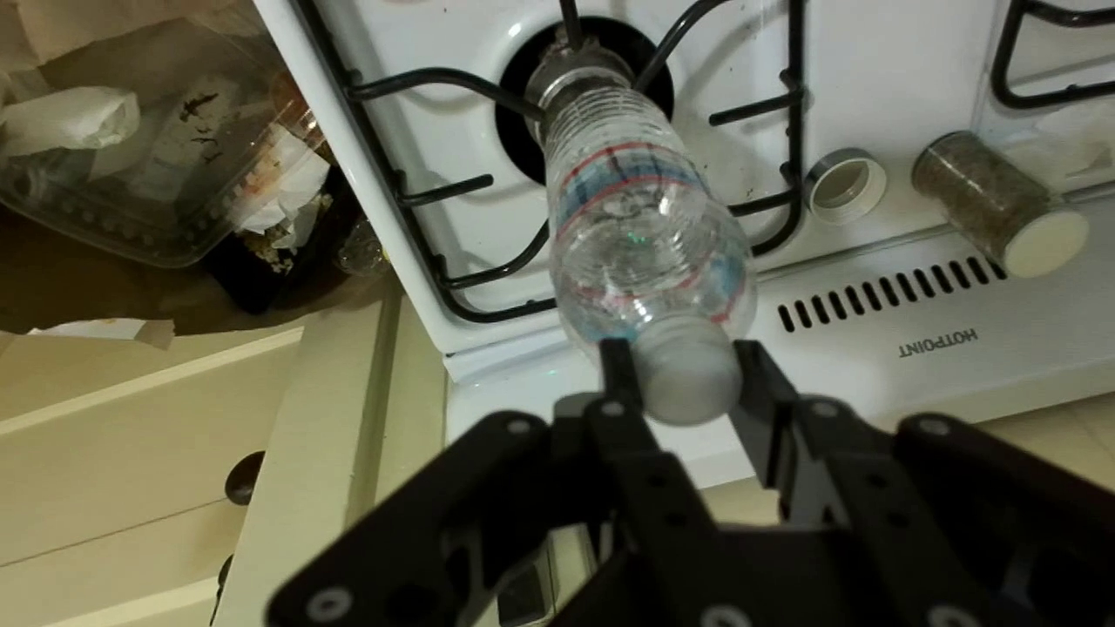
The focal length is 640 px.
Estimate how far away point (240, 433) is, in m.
0.791
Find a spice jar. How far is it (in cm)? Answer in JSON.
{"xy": [997, 205], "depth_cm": 32.8}
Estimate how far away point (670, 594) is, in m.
0.072
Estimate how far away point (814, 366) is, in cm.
38.7
